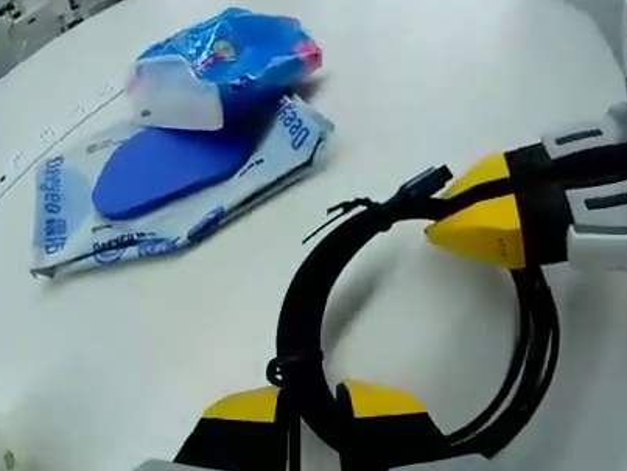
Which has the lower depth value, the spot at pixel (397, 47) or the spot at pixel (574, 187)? spot at pixel (574, 187)
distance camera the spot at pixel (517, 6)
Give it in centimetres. 52.4
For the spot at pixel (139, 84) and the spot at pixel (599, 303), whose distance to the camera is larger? spot at pixel (139, 84)
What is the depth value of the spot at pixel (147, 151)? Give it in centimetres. 20.9
